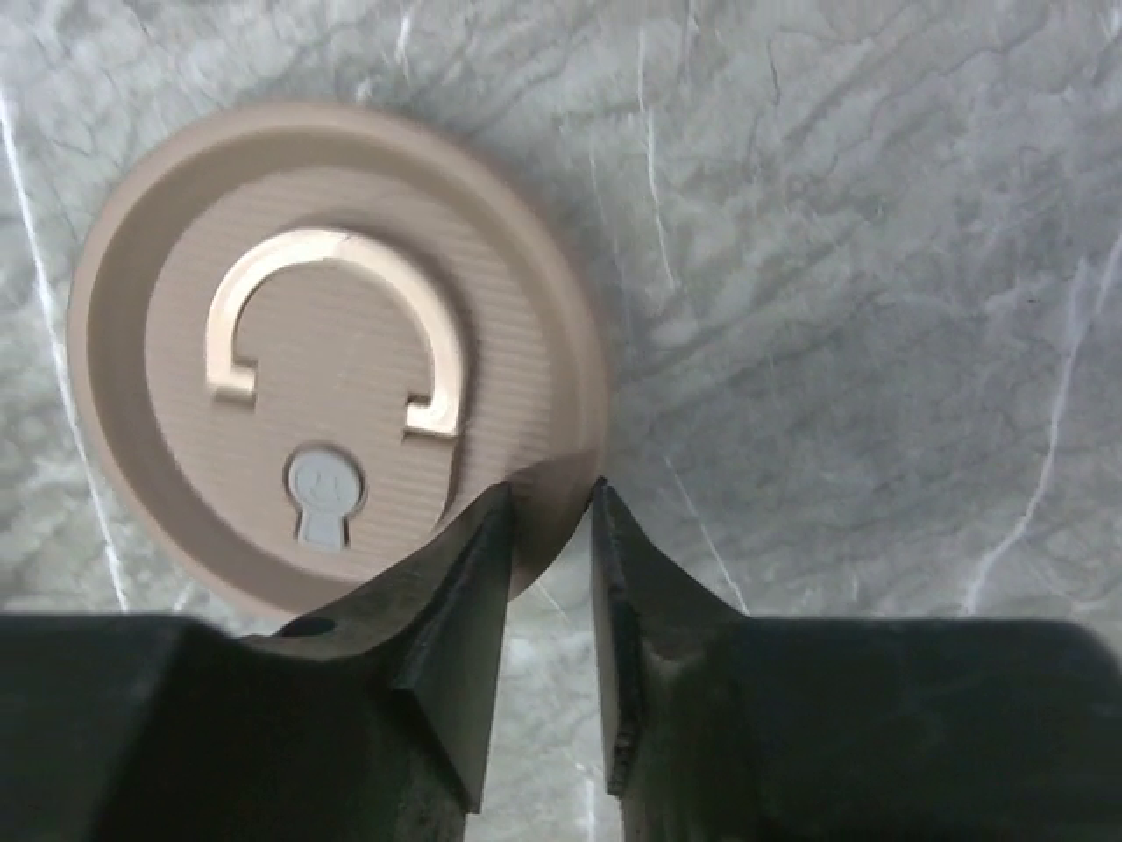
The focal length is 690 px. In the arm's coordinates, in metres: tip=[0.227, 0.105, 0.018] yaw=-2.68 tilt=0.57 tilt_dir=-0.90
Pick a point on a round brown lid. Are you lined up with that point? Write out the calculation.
Round brown lid: pixel (333, 334)
Where the gripper would land: (550, 501)
Gap right in the picture: about -0.045 m
Gap up in the picture: about 0.036 m
Picture right, in the arm's axes = (cos(yaw), sin(yaw)) = (cos(-2.68), sin(-2.68)) = (-0.895, -0.445)
Picture up, in the arm's axes = (-sin(yaw), cos(yaw)) = (0.445, -0.895)
Move = gap right * picture right + gap up * picture up = -0.045 * (-0.895, -0.445) + 0.036 * (0.445, -0.895) = (0.056, -0.012) m
Goal = tip + move = (0.227, 0.105) + (0.056, -0.012) = (0.283, 0.093) m
Distance to move = sqrt(0.056^2 + (-0.012)^2) = 0.057 m
Lined up (within 0.02 m)? 0.057 >= 0.02, so no
